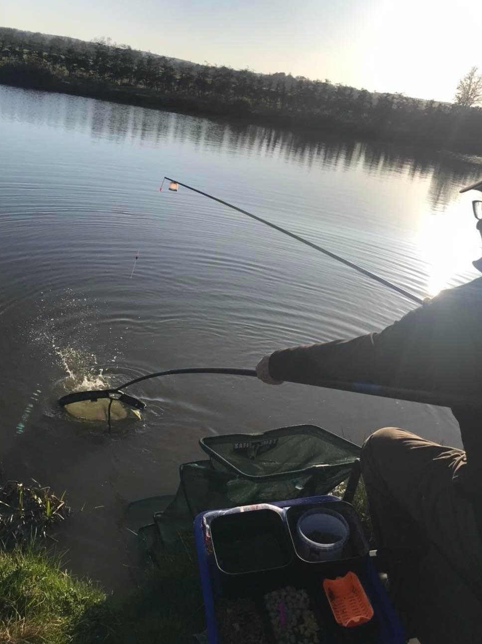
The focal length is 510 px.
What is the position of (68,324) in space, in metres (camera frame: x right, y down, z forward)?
(-2.03, 0.03, 5.99)

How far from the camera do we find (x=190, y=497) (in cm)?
284

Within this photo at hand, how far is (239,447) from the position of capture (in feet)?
9.98

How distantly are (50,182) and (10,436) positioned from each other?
925 cm

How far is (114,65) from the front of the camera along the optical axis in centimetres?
4560

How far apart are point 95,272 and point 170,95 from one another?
39538 mm

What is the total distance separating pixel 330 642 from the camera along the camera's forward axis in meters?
1.84

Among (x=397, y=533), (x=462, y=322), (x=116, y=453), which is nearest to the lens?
(x=462, y=322)

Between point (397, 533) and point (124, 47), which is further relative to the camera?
point (124, 47)

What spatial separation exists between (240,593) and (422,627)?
70 cm

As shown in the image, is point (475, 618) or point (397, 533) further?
point (397, 533)

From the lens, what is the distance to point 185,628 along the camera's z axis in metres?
2.28

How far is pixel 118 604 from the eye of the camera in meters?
2.61

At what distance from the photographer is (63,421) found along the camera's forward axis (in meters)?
4.45

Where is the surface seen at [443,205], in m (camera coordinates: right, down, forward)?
(6.81, -3.91, 17.39)

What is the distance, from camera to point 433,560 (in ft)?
6.55

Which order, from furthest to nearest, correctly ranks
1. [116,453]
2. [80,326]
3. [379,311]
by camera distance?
[379,311]
[80,326]
[116,453]

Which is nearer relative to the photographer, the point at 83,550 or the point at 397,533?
the point at 397,533

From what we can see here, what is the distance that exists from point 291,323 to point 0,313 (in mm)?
3674

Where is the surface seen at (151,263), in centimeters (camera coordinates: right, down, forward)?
(-145, -94, 830)

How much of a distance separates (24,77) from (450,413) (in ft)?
131

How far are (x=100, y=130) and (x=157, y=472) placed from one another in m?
20.4

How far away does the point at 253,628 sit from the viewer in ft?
6.20
